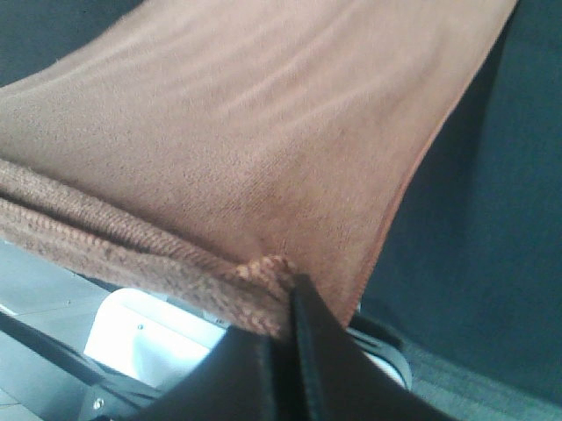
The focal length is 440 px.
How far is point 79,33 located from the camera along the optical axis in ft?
1.627

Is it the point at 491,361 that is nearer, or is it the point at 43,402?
the point at 491,361

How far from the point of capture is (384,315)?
1.149ft

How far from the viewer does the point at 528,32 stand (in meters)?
0.345

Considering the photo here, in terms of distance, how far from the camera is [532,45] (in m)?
0.343

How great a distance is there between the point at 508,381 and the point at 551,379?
2.7 centimetres

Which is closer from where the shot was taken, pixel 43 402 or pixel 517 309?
pixel 517 309

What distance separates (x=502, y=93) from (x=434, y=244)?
0.422ft

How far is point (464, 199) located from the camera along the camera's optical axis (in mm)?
342

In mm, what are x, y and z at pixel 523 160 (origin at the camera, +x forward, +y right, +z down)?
(333, 182, -27)

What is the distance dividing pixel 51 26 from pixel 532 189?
1.712 feet

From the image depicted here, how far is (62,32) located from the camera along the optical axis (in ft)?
1.654

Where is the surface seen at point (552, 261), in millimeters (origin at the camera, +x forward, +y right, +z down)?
(318, 194, 48)

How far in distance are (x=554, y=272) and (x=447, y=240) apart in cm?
7.4

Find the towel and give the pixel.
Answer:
[247, 132]

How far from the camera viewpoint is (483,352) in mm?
324

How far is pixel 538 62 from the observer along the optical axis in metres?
0.340
